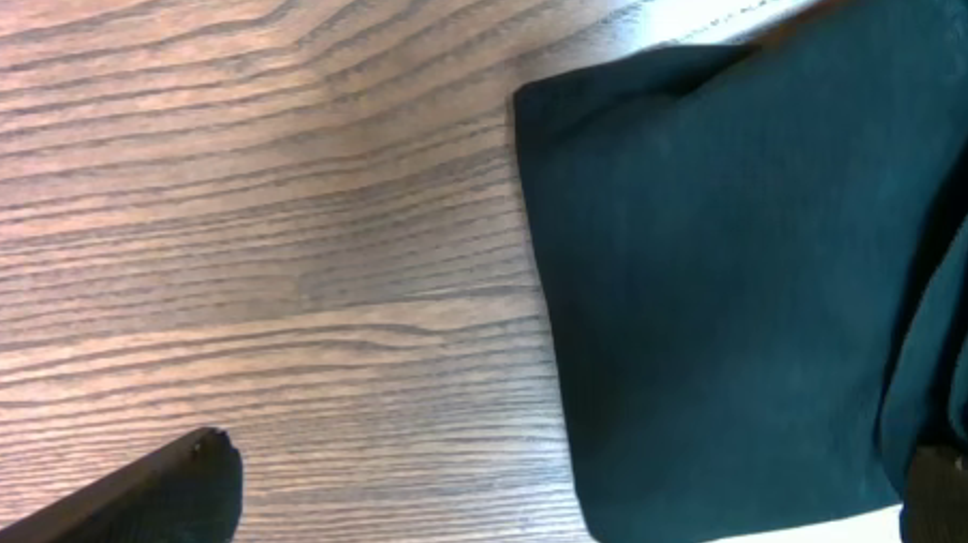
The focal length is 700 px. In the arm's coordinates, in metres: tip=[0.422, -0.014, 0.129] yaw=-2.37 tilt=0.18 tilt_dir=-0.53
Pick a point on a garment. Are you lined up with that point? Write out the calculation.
Garment: pixel (896, 222)
Spot straight below the gripper: (592, 218)
Gap right in the image ≈ 0.089 m
Gap up in the image ≈ 0.004 m
Image right, in the arm's axes = (cos(yaw), sin(yaw)) = (cos(-2.37), sin(-2.37)) = (-0.717, -0.697)
Image up, in the arm's axes = (-sin(yaw), cos(yaw)) = (0.697, -0.717)
Move = gap right × image right + gap up × image up = 0.089 × (-0.717, -0.697) + 0.004 × (0.697, -0.717) = (-0.061, -0.065) m
Target = tip + move = (0.422, -0.014) + (-0.061, -0.065) = (0.361, -0.079) m
Length of the move = √((-0.061)² + (-0.065)²) = 0.089 m
Lined up (within 0.02 m)? 0.089 ≥ 0.02, so no
